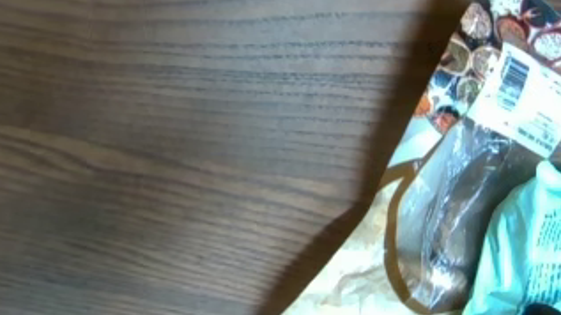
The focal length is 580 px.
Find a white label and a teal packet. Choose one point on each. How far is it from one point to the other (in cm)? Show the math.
White label: at (524, 103), depth ≈ 26.9 cm
Teal packet: at (547, 220), depth ≈ 26.2 cm
Difference across the image ≈ 5.5 cm
Depth difference = 26.9 − 26.2 = 0.7 cm
Total distance = √(difference across the image² + depth difference²) = √(5.5² + 0.7²) = 5.5 cm
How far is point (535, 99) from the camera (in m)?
0.27
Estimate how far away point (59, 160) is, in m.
0.30
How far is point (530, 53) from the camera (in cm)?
26.9
